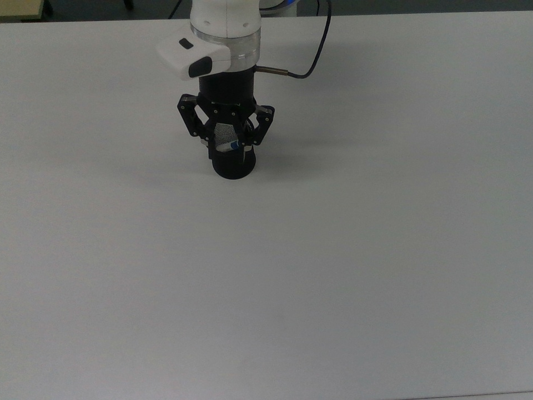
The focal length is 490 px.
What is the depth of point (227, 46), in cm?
59.5
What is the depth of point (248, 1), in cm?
57.0
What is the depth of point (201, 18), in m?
0.583
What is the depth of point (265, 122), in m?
0.712
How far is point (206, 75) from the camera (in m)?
0.644
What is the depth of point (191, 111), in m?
0.710
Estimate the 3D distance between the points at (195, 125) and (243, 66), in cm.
14.4
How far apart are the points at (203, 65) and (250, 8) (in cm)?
8.8
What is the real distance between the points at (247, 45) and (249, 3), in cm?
5.2
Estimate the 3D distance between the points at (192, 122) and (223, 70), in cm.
10.8
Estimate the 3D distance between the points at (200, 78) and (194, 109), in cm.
6.6
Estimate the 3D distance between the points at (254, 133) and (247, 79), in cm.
10.7
